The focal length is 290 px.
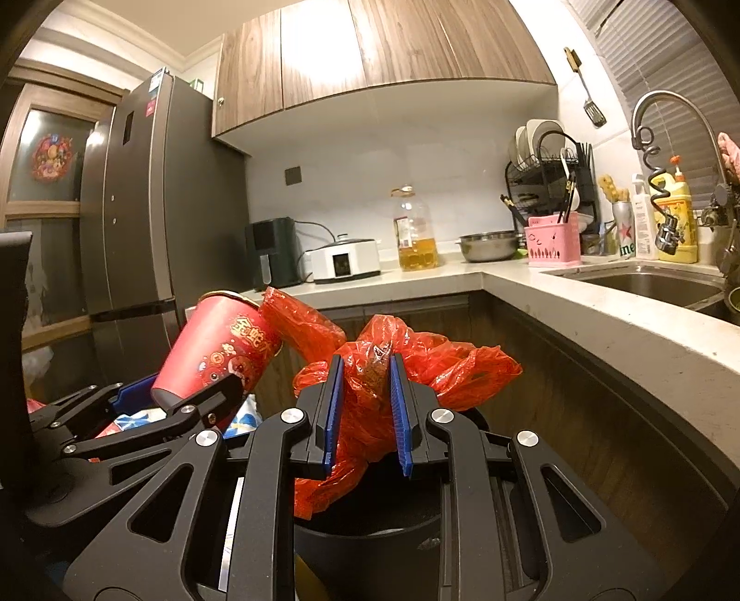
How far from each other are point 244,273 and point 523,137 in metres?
1.384

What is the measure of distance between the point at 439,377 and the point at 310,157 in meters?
1.416

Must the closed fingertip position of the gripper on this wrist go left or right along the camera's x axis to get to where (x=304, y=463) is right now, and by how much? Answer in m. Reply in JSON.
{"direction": "left", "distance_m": 0.018}

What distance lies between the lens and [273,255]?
112.5cm

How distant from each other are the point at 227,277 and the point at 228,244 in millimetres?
158

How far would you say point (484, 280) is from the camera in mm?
681

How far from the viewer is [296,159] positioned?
4.281 feet

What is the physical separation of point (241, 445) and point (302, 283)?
3.884 ft

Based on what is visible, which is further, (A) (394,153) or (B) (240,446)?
(A) (394,153)

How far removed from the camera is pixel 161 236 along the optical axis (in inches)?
30.24

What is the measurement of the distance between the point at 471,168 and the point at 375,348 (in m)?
1.327

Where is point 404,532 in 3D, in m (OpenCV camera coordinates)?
(0.023, 0.144, 0.123)

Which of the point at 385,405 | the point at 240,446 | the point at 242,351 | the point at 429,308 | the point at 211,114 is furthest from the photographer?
the point at 211,114

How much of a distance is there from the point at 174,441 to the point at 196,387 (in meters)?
0.063

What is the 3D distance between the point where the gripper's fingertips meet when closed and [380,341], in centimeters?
1.7

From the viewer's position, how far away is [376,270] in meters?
1.078

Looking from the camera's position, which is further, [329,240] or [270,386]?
[329,240]

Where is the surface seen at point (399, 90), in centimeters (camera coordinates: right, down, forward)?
(13.2, -81.1, 90.3)

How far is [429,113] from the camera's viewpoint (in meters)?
1.126

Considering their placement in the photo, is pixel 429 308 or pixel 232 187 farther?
pixel 232 187

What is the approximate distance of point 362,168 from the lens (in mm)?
1268

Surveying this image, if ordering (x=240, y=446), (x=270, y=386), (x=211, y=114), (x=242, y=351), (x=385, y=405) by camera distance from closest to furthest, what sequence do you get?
1. (x=240, y=446)
2. (x=385, y=405)
3. (x=242, y=351)
4. (x=270, y=386)
5. (x=211, y=114)

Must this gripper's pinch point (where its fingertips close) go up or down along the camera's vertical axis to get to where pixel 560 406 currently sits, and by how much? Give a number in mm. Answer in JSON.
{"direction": "down", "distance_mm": 135}

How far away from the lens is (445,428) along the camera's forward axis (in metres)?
0.071

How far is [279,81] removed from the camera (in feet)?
2.963

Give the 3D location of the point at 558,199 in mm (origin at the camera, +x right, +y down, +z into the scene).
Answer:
(687, -337, 796)

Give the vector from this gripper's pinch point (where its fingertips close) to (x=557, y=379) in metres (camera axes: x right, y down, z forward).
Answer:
(0.294, 0.096, 0.218)
